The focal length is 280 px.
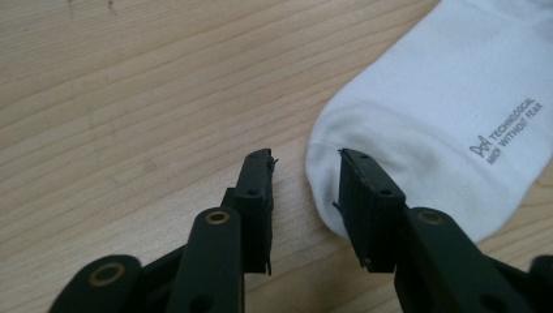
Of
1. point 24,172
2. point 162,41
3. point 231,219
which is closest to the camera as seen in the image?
point 231,219

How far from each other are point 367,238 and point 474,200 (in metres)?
0.061

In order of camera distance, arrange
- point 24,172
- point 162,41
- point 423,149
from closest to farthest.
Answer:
point 423,149 → point 24,172 → point 162,41

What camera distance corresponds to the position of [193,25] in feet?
0.486

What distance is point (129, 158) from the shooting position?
0.123 meters

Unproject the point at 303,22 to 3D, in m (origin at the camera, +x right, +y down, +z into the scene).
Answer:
(0.014, -0.070, 0.147)

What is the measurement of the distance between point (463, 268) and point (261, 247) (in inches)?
1.80

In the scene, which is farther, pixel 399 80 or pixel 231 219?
pixel 399 80

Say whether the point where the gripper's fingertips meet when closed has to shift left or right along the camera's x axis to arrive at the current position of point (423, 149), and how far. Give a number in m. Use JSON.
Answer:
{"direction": "right", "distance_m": 0.040}

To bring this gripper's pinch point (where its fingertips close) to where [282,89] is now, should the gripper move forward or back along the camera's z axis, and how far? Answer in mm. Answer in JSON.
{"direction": "forward", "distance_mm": 20}

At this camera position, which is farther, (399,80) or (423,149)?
(399,80)

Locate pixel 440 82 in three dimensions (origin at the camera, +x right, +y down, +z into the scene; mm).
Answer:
(75, -34, 129)

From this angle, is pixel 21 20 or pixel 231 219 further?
pixel 21 20

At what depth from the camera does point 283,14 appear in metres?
0.149

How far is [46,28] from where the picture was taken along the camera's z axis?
0.150m

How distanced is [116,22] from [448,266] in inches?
7.01

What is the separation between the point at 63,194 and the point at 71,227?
0.015m

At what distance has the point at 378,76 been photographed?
13.0 centimetres

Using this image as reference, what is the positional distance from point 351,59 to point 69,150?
0.137 m

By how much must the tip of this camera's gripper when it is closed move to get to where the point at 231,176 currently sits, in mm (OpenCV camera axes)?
(-29, 1, 6)

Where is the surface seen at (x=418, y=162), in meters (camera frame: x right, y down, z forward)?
(0.048, 0.002, 0.095)

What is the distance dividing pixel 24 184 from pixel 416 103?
174 mm

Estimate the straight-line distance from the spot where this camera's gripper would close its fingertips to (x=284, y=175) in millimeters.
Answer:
8

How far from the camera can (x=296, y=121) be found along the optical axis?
0.128 m

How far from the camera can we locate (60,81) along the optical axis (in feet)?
0.452

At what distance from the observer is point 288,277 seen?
106mm

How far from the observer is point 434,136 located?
0.349 feet
